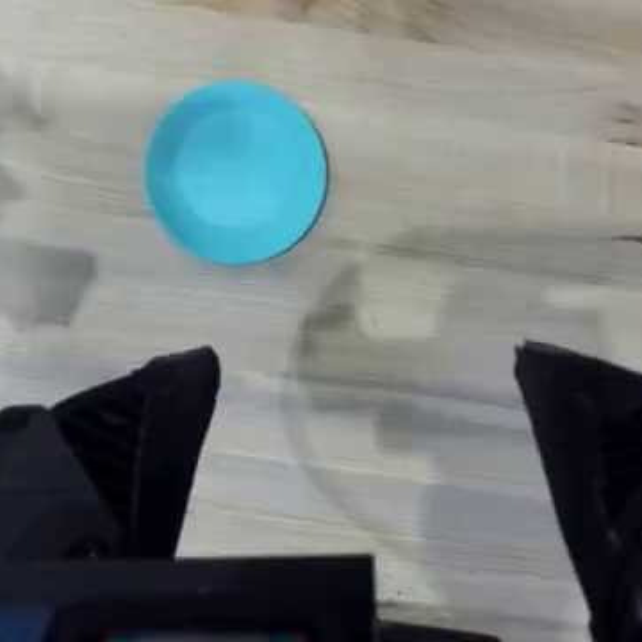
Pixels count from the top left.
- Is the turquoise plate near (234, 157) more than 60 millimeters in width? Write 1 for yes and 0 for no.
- 1
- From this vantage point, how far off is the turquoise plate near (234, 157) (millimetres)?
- 413 millimeters
